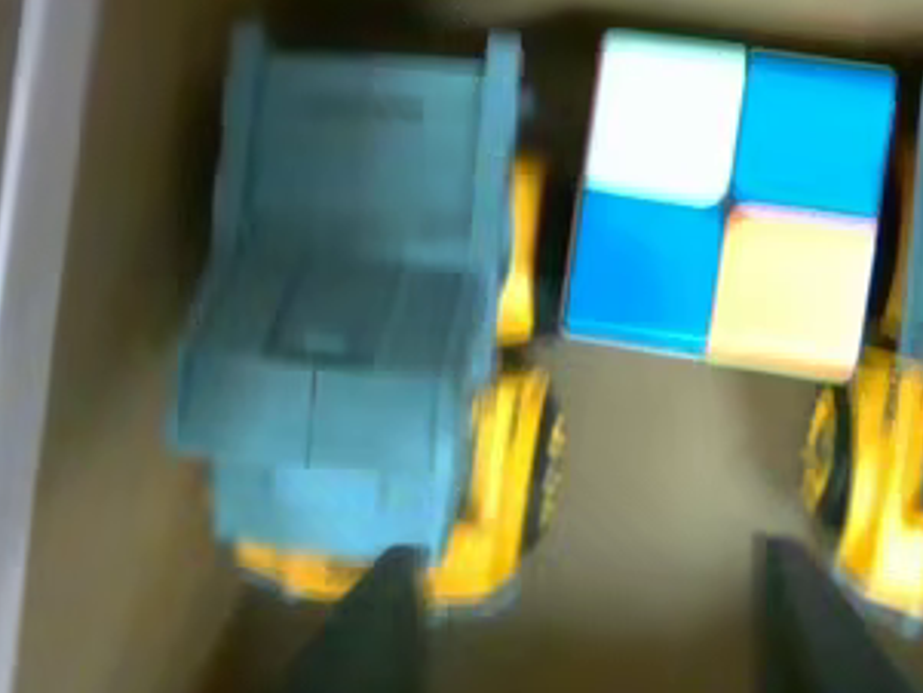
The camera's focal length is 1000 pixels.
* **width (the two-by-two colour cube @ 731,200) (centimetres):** 5.0
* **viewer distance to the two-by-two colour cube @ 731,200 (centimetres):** 16.9
